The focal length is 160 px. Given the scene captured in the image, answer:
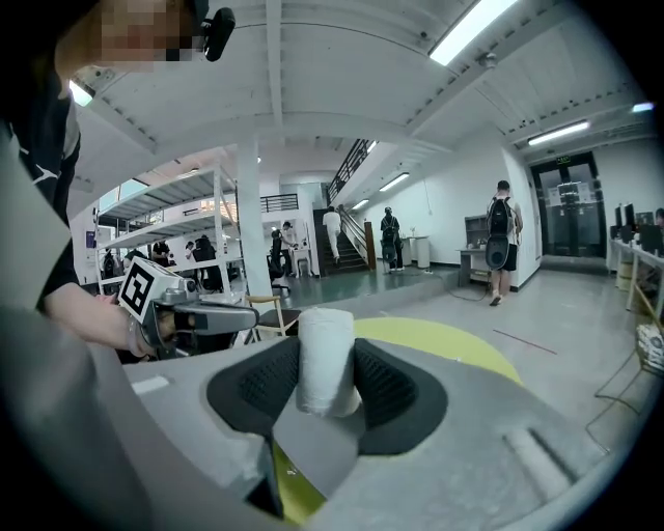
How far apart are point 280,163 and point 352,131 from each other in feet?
15.892

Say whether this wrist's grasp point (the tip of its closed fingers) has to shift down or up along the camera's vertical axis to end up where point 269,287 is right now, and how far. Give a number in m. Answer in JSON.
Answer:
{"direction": "down", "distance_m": 0.261}

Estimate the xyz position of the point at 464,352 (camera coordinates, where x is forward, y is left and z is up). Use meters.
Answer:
(0.309, -0.361, -0.242)

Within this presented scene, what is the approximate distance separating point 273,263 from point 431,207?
3.693 metres

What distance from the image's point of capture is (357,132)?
186.5cm

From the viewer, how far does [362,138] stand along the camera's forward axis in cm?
202.6

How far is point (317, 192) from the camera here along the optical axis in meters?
6.500

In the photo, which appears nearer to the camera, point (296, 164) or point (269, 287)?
point (269, 287)

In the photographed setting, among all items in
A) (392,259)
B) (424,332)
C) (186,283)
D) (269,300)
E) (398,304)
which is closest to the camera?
(186,283)

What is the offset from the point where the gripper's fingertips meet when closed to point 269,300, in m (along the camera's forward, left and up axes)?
(1.066, 0.470, -0.248)

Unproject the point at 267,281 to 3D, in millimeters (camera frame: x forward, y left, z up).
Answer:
(1815, 757, -236)

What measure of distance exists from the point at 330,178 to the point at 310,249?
156.87 inches

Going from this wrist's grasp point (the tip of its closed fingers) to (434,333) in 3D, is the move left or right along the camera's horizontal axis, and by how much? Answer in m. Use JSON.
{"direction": "right", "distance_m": 0.335}

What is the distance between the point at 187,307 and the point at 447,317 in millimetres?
2345

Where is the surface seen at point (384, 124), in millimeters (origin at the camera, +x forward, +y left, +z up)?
(1913, -855, 2148)

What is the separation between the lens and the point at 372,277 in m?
3.157

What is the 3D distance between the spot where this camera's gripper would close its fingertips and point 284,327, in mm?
1326

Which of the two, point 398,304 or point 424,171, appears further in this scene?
point 424,171

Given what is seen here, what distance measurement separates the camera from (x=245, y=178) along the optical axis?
1.659m

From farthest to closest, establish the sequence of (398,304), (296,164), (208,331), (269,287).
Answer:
(296,164)
(398,304)
(269,287)
(208,331)

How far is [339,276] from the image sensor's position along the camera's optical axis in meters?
3.665

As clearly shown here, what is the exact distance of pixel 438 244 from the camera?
3.211 metres

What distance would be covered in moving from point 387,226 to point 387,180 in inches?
78.90

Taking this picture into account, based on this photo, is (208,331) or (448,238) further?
(448,238)

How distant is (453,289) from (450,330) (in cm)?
275.8

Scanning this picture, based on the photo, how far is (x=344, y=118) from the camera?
1.779m

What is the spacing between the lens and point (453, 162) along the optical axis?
237.2 centimetres
